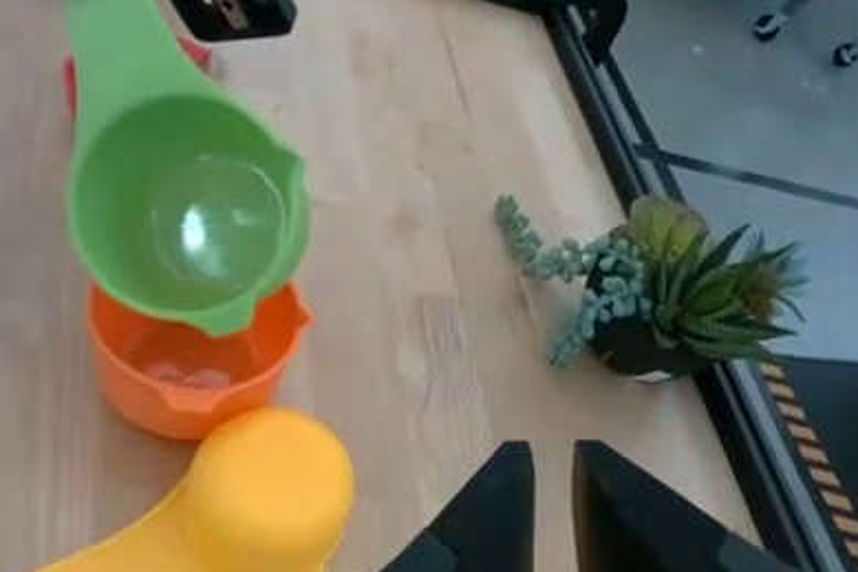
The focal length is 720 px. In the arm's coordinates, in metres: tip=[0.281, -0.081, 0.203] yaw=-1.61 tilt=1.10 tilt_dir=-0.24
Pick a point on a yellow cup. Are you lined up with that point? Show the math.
Yellow cup: pixel (276, 482)
Spot straight below the gripper: below the picture
Offset right in the picture ≈ -0.028 m
Offset up in the picture ≈ 0.080 m
Picture right, in the arm's axes = (cos(yaw), sin(yaw)) = (cos(-1.61), sin(-1.61)) = (-0.039, -0.999)
Picture up, in the arm's axes = (-sin(yaw), cos(yaw)) = (0.999, -0.039)
Move = offset right * picture right + offset up * picture up = -0.028 * (-0.039, -0.999) + 0.080 * (0.999, -0.039) = (0.081, 0.025) m
Goal = tip + move = (0.281, -0.081) + (0.081, 0.025) = (0.362, -0.056) m
Distance to move = sqrt(0.081^2 + 0.025^2) = 0.085 m
Lined up (within 0.02 m)? 0.085 >= 0.02, so no
